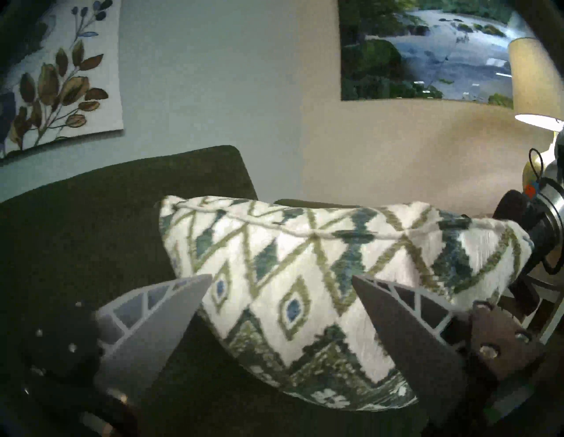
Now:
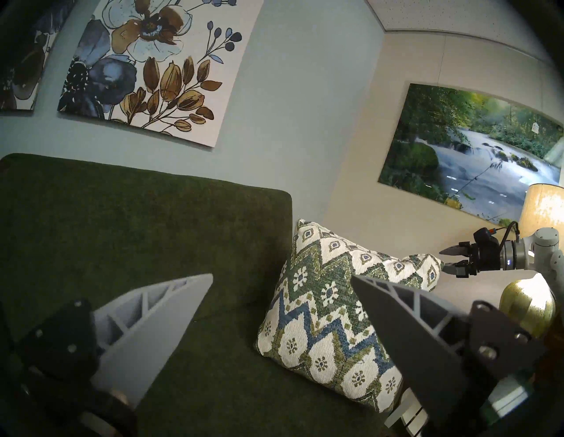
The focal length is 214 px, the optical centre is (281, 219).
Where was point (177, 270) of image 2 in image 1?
[104, 295]
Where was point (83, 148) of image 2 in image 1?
out of view
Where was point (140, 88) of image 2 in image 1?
[21, 108]
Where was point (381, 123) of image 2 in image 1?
[321, 34]
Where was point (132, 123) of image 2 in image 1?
[24, 147]
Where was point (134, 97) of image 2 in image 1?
[18, 120]
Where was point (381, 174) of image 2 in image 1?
[342, 90]
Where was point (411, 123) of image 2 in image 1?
[354, 22]
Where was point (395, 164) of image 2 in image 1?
[353, 73]
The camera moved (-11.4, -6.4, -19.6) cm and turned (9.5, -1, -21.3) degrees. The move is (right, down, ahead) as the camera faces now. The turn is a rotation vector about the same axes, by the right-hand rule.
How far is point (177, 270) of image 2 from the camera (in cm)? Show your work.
Same point in image 1: (104, 295)
Lens distortion: too large to triangulate
Depth ≈ 56.3 cm
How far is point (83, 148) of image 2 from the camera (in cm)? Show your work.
Same point in image 1: out of view, so can't triangulate
Depth ≈ 61.0 cm
